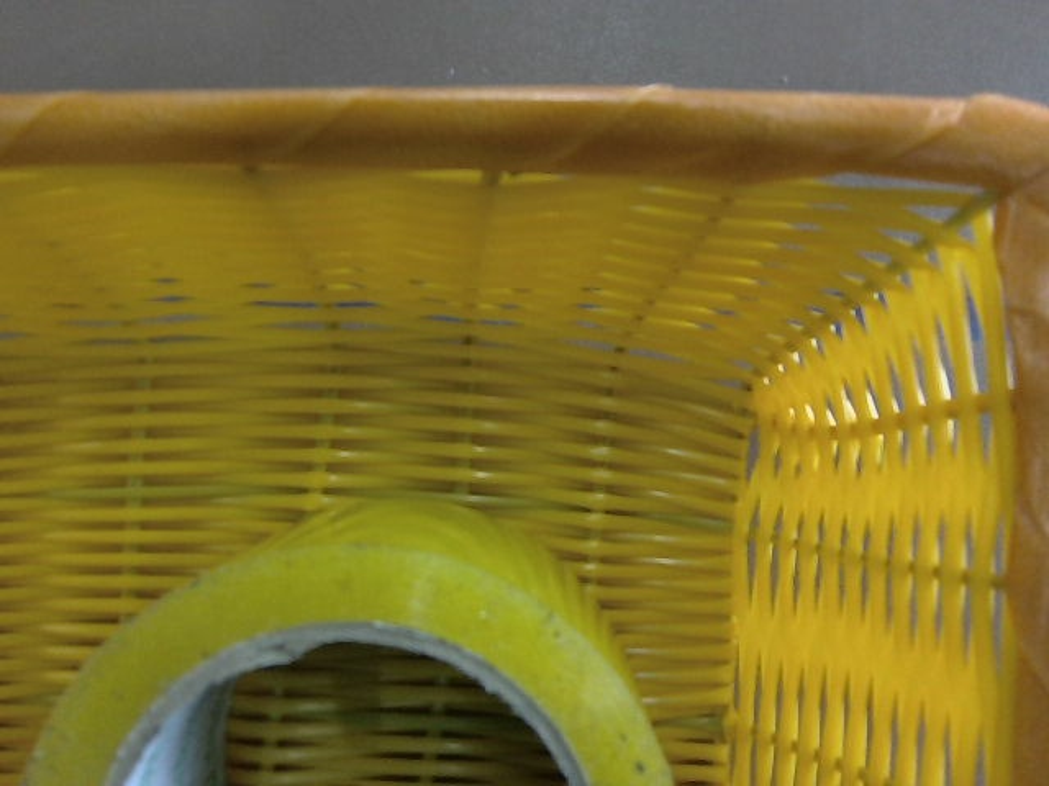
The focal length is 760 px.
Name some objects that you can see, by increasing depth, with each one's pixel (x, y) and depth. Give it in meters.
yellow tape roll: [464, 590]; 0.117 m
yellow woven basket: [756, 383]; 0.166 m

